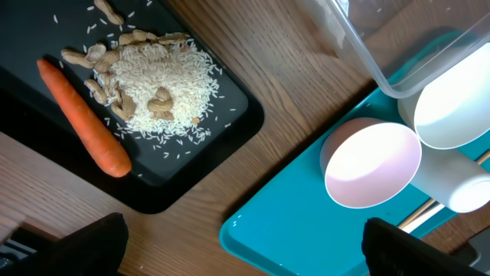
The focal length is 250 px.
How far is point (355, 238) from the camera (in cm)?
42.7
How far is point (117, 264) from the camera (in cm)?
9.0
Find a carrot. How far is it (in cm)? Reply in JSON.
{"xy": [83, 116], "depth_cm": 24.5}
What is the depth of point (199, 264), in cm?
40.4
